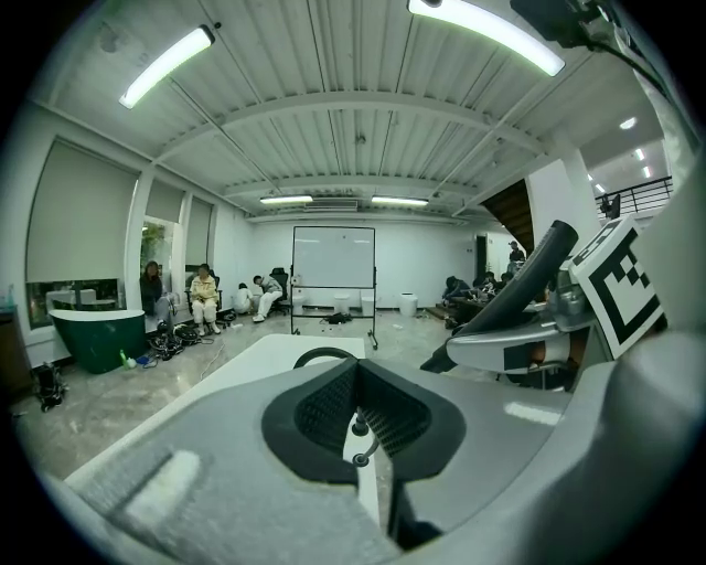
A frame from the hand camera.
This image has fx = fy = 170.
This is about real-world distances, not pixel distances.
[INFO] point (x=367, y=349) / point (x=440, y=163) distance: 9.8 feet
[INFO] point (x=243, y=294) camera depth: 10.7 feet
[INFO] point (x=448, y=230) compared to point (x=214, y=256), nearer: point (x=214, y=256)
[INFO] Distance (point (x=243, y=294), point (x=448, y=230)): 17.6 feet
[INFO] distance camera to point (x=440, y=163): 7.1 feet
